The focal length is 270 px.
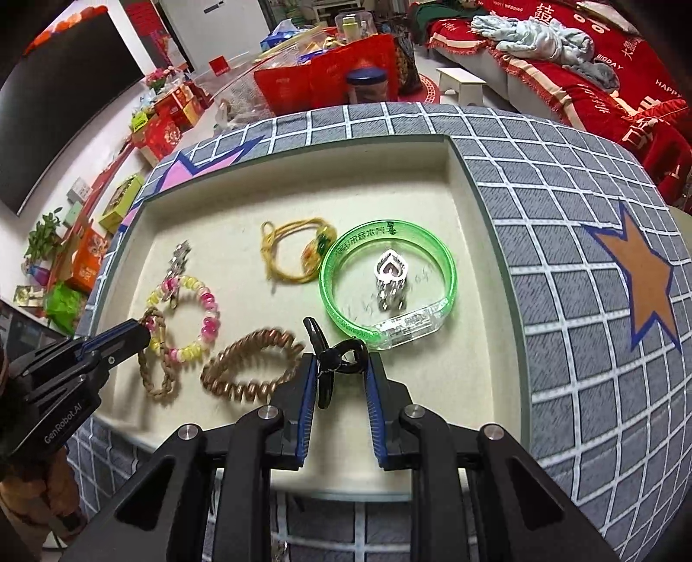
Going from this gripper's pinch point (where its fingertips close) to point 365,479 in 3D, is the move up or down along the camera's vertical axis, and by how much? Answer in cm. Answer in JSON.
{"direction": "down", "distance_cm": 5.5}

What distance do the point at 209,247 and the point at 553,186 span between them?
30.1 cm

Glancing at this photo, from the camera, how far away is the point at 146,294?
19.5 cm

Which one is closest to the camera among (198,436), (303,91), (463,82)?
(198,436)

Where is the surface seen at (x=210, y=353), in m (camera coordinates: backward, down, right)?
(-0.155, 0.037, -0.083)

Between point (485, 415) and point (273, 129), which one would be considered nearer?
point (485, 415)

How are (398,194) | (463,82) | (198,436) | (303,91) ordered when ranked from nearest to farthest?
(198,436) < (398,194) < (303,91) < (463,82)

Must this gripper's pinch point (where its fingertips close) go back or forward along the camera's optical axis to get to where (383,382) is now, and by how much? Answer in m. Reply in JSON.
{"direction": "back", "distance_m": 0.030}

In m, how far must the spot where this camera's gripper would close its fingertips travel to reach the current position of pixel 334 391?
0.014

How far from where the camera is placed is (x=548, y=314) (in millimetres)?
125

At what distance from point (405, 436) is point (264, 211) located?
18.5 cm

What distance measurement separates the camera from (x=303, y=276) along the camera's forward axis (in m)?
0.160

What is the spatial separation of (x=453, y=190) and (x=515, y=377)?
0.134m

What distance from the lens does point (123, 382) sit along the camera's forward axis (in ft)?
0.531

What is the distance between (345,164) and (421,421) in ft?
0.578

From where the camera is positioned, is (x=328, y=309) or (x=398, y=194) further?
(x=398, y=194)

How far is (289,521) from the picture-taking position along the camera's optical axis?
106 millimetres

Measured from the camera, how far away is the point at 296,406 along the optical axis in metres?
0.085

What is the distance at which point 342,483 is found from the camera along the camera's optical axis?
4.29 inches

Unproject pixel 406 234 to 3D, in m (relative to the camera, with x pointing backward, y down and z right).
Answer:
(-0.157, -0.038, 0.041)

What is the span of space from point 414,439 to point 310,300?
0.102 m

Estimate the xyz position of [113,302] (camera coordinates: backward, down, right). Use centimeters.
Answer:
(-17.7, 0.6, -20.3)

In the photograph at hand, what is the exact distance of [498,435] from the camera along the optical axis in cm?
6.4

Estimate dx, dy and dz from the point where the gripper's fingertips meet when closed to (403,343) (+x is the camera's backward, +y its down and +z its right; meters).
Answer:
(-0.005, -0.011, 0.032)

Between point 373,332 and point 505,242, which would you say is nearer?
point 373,332

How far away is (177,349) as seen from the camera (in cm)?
16.1
